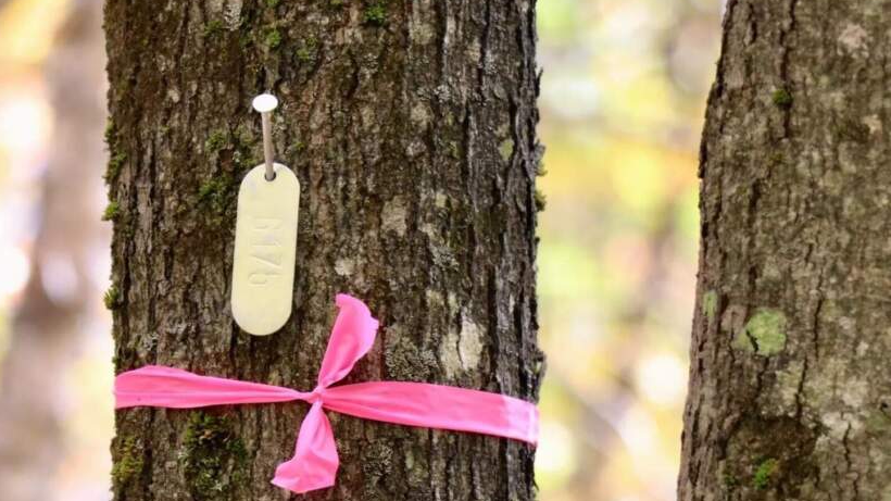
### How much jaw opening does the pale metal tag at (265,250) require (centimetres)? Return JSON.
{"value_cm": 3}

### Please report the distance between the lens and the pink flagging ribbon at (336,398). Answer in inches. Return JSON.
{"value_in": 34}

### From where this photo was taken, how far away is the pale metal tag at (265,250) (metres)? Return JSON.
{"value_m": 0.88}

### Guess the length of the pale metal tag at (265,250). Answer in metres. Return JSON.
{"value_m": 0.09}

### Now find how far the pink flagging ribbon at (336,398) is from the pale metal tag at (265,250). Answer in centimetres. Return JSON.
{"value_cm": 8}

